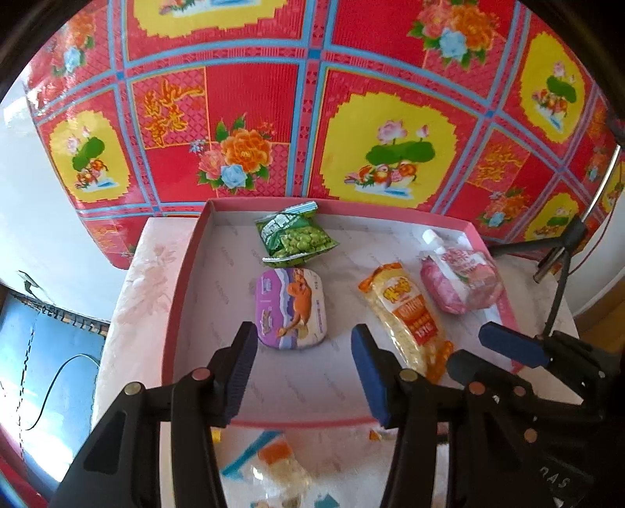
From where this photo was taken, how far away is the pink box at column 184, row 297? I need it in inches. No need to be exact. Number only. 6
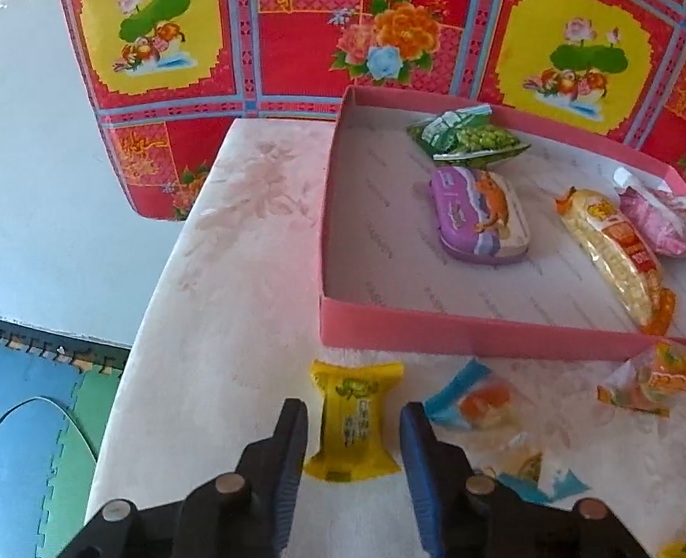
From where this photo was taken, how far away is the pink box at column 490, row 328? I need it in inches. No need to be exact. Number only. 5
